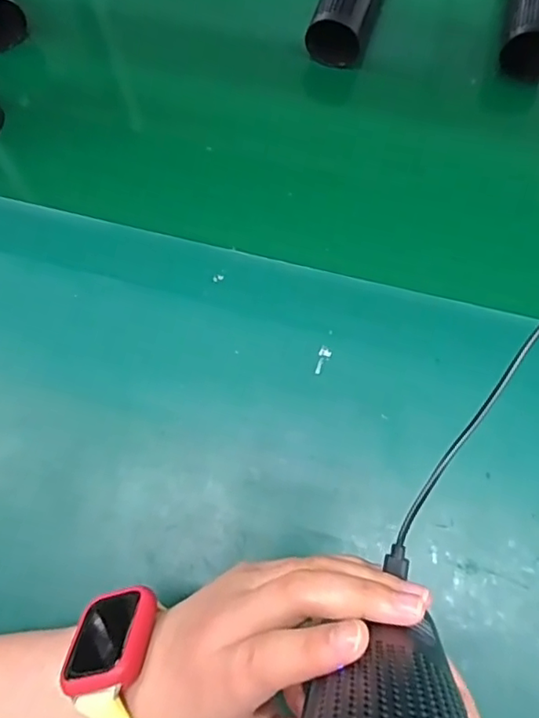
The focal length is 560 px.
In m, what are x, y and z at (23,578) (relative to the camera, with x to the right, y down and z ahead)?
(-0.163, 0.144, 0.380)

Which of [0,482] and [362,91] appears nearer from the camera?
[0,482]

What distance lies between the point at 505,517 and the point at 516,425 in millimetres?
67

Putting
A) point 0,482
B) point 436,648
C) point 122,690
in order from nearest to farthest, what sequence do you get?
1. point 436,648
2. point 122,690
3. point 0,482

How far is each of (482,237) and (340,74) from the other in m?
0.235

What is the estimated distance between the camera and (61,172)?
629mm

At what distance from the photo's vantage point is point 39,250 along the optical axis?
0.467 metres

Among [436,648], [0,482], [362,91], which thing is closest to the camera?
[436,648]

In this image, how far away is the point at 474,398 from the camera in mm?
426

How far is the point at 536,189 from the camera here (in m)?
0.569

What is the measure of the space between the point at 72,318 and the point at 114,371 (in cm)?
5.9

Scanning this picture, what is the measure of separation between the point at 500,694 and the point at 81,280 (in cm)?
42.2

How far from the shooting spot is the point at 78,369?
16.87 inches

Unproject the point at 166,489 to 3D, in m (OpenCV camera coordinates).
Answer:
(-0.074, 0.091, 0.406)

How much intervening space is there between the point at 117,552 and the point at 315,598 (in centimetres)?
21.9

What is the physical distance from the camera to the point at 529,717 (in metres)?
0.373

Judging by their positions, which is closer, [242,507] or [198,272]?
[242,507]

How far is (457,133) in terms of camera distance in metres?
0.577

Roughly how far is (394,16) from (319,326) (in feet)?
1.246

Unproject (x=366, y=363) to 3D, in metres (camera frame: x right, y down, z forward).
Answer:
(0.075, 0.002, 0.437)

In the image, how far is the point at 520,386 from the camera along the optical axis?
1.410 ft

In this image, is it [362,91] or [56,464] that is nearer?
[56,464]

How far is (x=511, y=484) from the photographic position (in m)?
0.415
